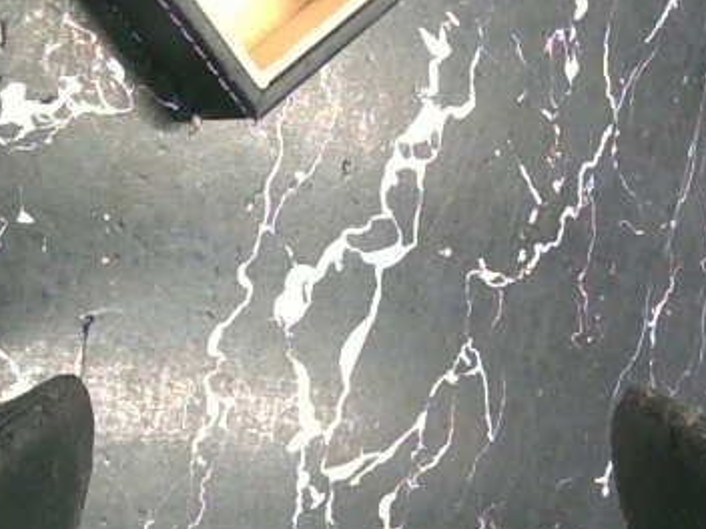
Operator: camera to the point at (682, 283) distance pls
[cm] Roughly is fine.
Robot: Roughly 35 cm from the viewpoint.
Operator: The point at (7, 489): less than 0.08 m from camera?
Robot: no
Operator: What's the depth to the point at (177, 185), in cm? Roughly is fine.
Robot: 26 cm, roughly.
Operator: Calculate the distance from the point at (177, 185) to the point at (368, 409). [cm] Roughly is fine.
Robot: It comes to 10 cm.
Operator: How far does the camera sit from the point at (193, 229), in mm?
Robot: The point at (193, 229) sits about 261 mm away.
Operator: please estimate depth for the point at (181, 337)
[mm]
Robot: That's 265 mm.
